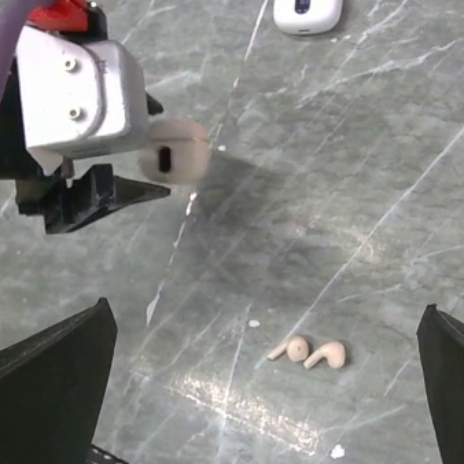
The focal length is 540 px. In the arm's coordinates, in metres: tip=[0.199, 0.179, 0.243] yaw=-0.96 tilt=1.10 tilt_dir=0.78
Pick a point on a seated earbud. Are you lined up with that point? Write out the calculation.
Seated earbud: at (177, 154)
Where the gripper would land if lowered straight down: (392, 346)
Error right in the picture ~ -0.122 m
Error up in the picture ~ 0.122 m
Picture right, in the arm's axes = (cos(yaw), sin(yaw)) = (cos(-0.96), sin(-0.96)) = (0.574, -0.819)
Picture up, in the arm's axes = (-sin(yaw), cos(yaw)) = (0.819, 0.574)
Move = error right * picture right + error up * picture up = -0.122 * (0.574, -0.819) + 0.122 * (0.819, 0.574) = (0.030, 0.170) m
New position = tip + move = (0.199, 0.179) + (0.030, 0.170) = (0.229, 0.349) m
Distance to move = sqrt(0.030**2 + 0.170**2) = 0.173 m
Lined up (within 0.02 m)? 0.173 >= 0.02, so no
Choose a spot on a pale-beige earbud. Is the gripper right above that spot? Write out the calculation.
Pale-beige earbud: at (332, 352)
Where the gripper would land if lowered straight down: (392, 346)
Error right in the picture ~ -0.038 m
Error up in the picture ~ -0.004 m
Picture right, in the arm's axes = (cos(yaw), sin(yaw)) = (cos(-0.96), sin(-0.96)) = (0.574, -0.819)
Picture up, in the arm's axes = (-sin(yaw), cos(yaw)) = (0.819, 0.574)
Move = error right * picture right + error up * picture up = -0.038 * (0.574, -0.819) + (-0.004) * (0.819, 0.574) = (-0.025, 0.029) m
New position = tip + move = (0.199, 0.179) + (-0.025, 0.029) = (0.174, 0.208) m
Distance to move = sqrt((-0.025)**2 + 0.029**2) = 0.038 m
Lined up (within 0.02 m)? 0.038 >= 0.02, so no
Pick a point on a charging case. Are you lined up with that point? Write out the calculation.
Charging case: at (308, 2)
Where the gripper would land if lowered straight down: (392, 346)
Error right in the picture ~ -0.049 m
Error up in the picture ~ 0.256 m
Picture right, in the arm's axes = (cos(yaw), sin(yaw)) = (cos(-0.96), sin(-0.96)) = (0.574, -0.819)
Picture up, in the arm's axes = (-sin(yaw), cos(yaw)) = (0.819, 0.574)
Move = error right * picture right + error up * picture up = -0.049 * (0.574, -0.819) + 0.256 * (0.819, 0.574) = (0.182, 0.187) m
New position = tip + move = (0.199, 0.179) + (0.182, 0.187) = (0.381, 0.366) m
Distance to move = sqrt(0.182**2 + 0.187**2) = 0.261 m
Lined up (within 0.02 m)? 0.261 >= 0.02, so no
